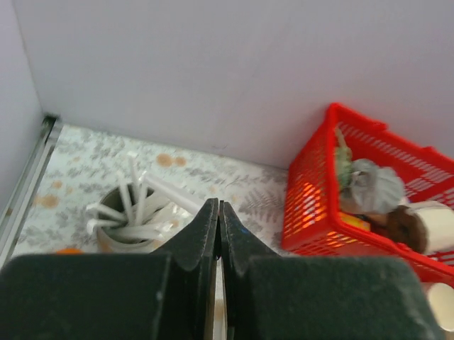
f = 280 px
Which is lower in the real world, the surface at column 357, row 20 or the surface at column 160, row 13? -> the surface at column 160, row 13
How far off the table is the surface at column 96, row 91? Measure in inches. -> around 4.2 inches
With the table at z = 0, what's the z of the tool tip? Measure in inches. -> around 17.8 inches
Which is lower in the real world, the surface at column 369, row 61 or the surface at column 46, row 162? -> the surface at column 46, row 162
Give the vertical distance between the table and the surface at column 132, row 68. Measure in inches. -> around 7.4 inches
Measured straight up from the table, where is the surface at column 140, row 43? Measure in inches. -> around 9.7 inches
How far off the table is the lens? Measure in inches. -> around 22.9 inches
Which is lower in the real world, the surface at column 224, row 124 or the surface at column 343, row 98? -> the surface at column 224, row 124
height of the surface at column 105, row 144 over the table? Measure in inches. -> around 0.0 inches
